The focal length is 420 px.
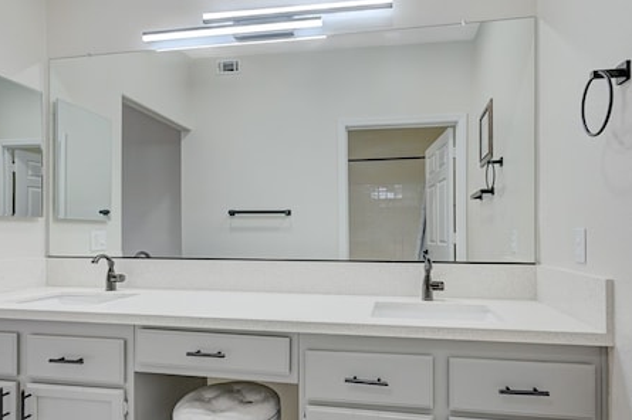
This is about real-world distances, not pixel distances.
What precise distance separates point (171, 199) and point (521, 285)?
1.77 meters

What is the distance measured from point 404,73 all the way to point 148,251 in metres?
1.59

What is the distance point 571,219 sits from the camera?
4.76ft

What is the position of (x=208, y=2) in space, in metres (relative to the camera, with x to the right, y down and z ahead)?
(-0.55, -1.06, 2.24)

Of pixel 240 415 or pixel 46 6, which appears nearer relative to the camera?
pixel 240 415

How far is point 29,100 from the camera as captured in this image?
229 cm

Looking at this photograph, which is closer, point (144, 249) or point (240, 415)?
point (240, 415)

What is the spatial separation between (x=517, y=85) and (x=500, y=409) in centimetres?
136

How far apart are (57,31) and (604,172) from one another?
2.70 meters

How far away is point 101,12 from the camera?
2.36 m

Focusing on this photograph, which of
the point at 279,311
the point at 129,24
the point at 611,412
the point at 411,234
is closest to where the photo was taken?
the point at 611,412

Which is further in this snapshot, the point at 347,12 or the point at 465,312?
the point at 347,12

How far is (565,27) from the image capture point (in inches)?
60.1

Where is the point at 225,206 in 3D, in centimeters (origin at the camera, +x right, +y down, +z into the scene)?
(-46, -1, 216)

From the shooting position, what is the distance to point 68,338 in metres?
1.63

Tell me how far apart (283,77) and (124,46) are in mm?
906

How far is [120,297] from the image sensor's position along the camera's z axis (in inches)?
80.9

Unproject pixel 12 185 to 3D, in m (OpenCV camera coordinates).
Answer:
(-1.52, -0.12, 2.18)

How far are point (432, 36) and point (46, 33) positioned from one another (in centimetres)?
207

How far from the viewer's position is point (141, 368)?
1.57 m

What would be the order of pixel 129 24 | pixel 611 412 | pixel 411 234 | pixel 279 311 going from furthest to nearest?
pixel 129 24
pixel 411 234
pixel 279 311
pixel 611 412

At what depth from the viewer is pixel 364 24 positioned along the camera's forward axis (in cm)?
207

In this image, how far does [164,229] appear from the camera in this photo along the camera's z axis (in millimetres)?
2246
